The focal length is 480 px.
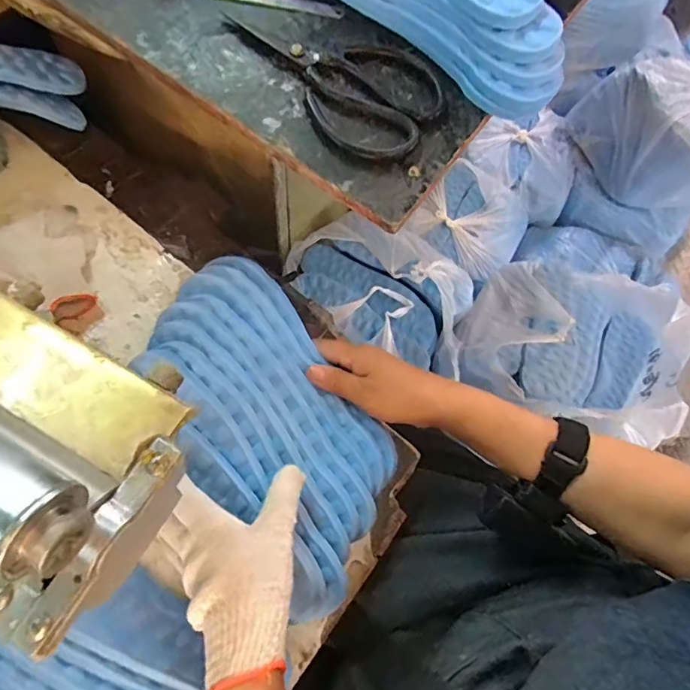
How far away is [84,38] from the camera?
395 millimetres

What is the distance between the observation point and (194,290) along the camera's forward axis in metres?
0.440

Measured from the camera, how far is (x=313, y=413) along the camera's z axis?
0.401m

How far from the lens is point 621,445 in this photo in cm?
35.4

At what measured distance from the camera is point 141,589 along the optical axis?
0.371 meters

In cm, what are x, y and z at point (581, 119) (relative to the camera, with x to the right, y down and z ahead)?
(54.3, -51.7, 108.1)

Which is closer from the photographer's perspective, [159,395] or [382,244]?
[159,395]

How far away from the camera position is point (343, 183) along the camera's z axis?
34.3 cm

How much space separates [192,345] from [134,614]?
0.677 ft

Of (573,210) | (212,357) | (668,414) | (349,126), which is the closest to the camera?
(349,126)

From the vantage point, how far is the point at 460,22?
34.4cm

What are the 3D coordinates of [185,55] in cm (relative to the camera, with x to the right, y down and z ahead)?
(-12.4, -22.4, 36.7)

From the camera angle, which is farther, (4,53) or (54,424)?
(4,53)

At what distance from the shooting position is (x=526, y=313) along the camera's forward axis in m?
0.785

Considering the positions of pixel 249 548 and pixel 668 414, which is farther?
pixel 668 414

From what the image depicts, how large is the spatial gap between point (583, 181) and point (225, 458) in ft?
3.467

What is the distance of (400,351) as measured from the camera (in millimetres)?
727

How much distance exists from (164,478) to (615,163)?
112.2cm

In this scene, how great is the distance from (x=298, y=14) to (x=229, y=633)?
449 millimetres

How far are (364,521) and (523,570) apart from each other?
13.7cm

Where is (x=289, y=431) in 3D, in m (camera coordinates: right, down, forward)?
(-0.046, 0.071, 0.395)

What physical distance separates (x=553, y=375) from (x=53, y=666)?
0.685 m

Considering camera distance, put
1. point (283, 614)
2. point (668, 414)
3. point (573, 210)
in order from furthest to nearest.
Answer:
1. point (573, 210)
2. point (668, 414)
3. point (283, 614)
